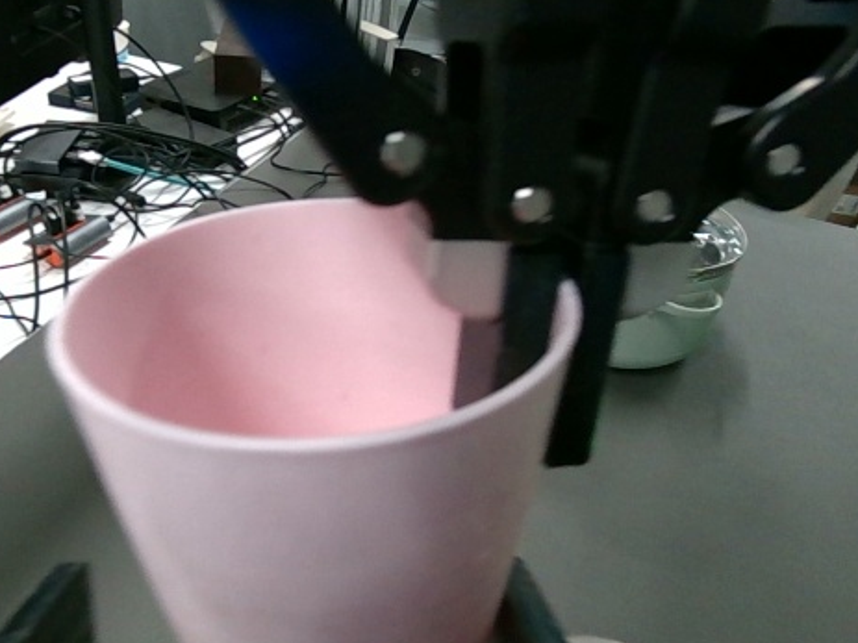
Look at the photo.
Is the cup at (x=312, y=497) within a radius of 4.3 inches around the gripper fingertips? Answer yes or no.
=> yes
